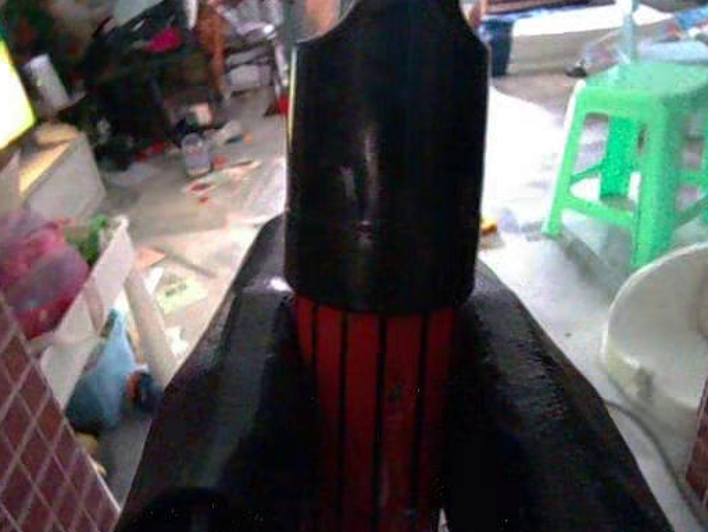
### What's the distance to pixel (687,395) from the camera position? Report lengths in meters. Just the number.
0.903

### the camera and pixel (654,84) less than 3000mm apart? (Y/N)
Y

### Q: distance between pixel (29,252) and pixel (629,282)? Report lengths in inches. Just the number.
39.7

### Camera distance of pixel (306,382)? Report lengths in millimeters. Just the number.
68

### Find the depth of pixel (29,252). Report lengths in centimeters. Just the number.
78.7

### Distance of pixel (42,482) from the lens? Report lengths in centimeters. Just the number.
60.3

